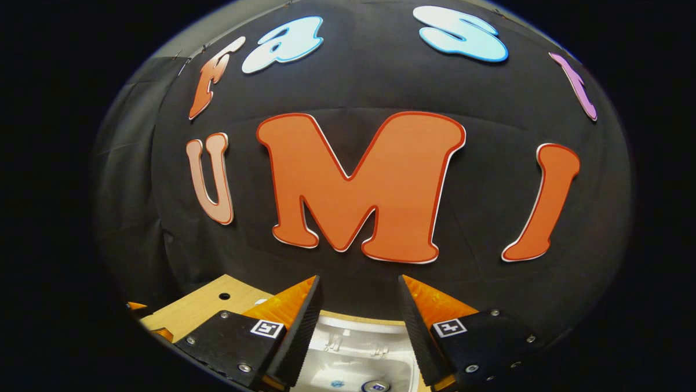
**How far is point (242, 153) from me, looking through this camera (cm)? Number only.**
33.3

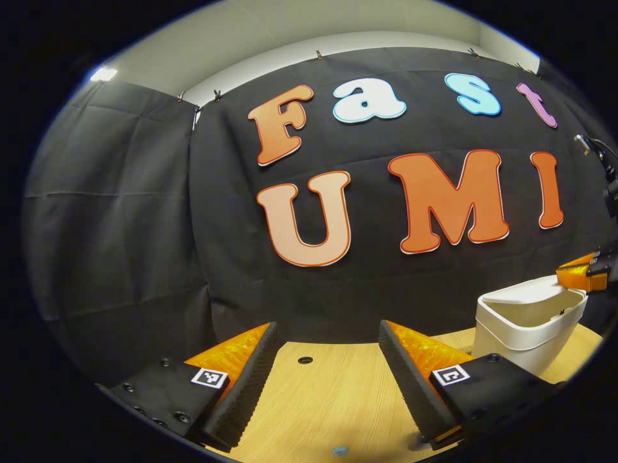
**How far is point (220, 300) from me, looking through this camera (cm)? Number only.**
62.0

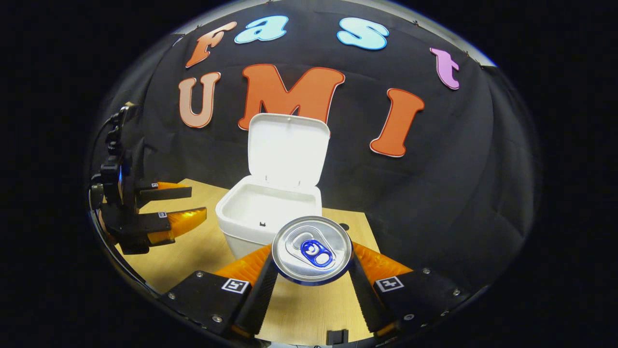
**How far is point (214, 137) from me, looking through this camera (cm)? Number only.**
54.5

